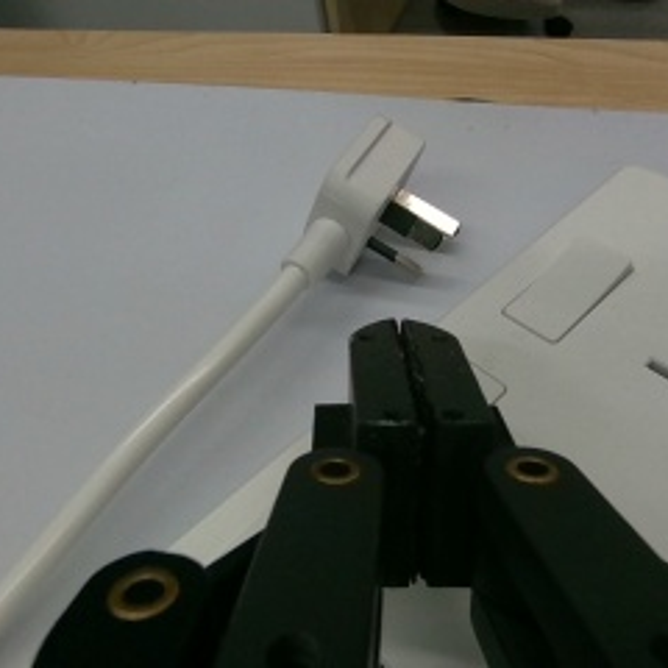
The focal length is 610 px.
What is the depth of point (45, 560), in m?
0.119
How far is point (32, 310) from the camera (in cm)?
18.8
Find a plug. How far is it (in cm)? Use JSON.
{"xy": [366, 201], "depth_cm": 15.3}
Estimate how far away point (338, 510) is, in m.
0.063
